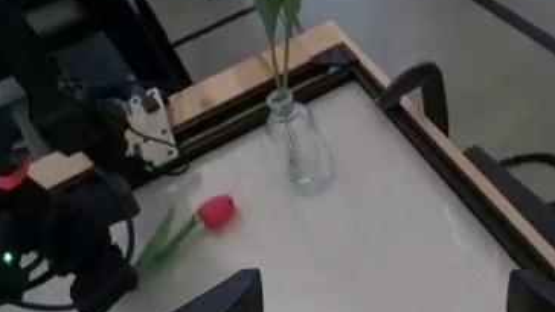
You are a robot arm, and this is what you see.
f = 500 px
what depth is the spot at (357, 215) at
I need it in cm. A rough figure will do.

Approx. 58 centimeters.

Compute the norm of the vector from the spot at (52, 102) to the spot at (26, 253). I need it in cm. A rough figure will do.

Approx. 20 centimeters.

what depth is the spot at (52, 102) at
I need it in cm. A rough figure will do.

Approx. 60 centimeters.

